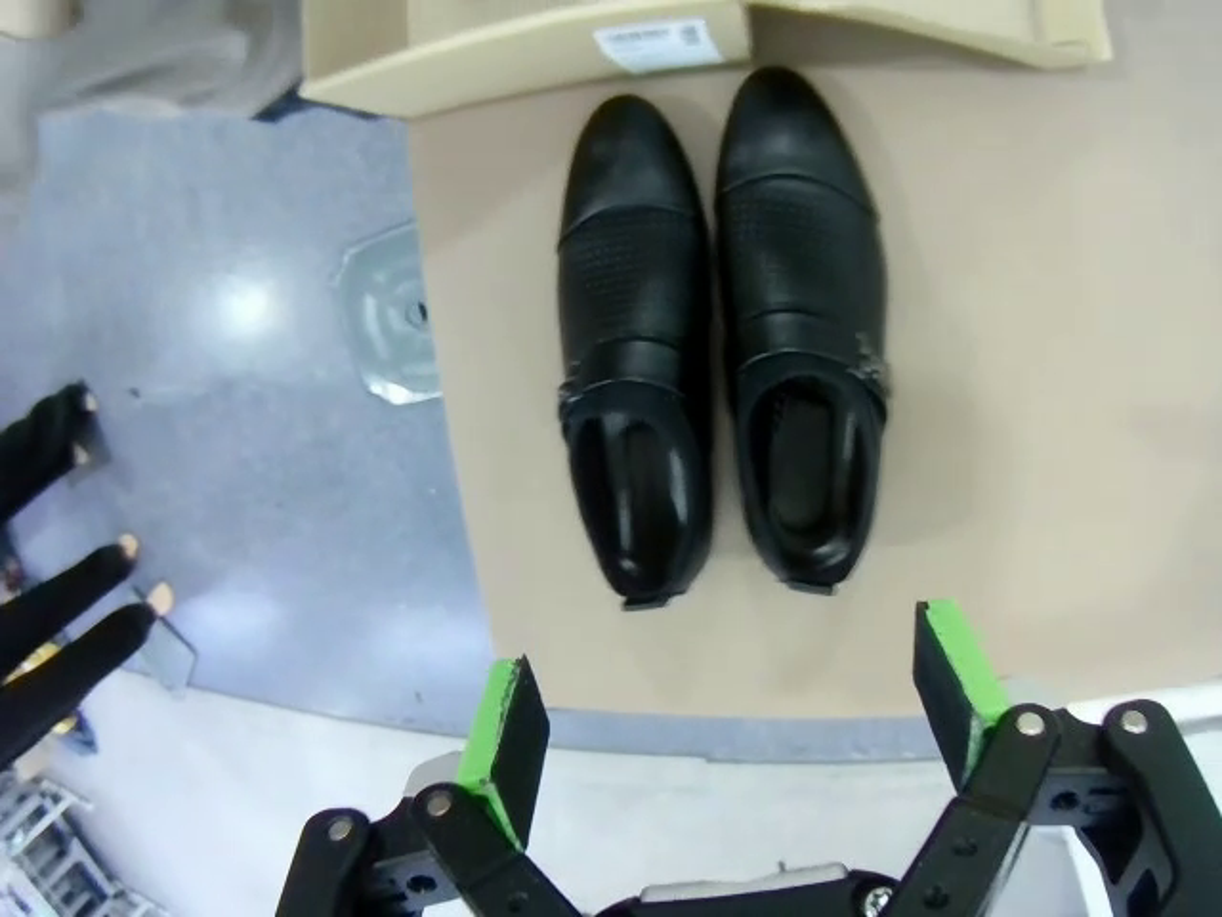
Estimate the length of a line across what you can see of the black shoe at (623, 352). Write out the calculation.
Actual size ≈ 7.4 cm
Opposite edges: (565, 353), (708, 351)
Size in the image = √((708 − 565)² + (353 − 351)²) = 143 px
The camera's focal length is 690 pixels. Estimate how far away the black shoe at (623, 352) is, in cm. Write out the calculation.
Depth = focal length × actual size / size in the image = 690 × 7.4 / 143 = 35.7 cm
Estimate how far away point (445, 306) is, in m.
0.429
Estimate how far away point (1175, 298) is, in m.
0.322
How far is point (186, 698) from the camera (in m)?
2.080
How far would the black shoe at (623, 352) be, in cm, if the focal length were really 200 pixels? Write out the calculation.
Depth = focal length × actual size / size in the image = 200 × 7.4 / 143 = 10.3 cm
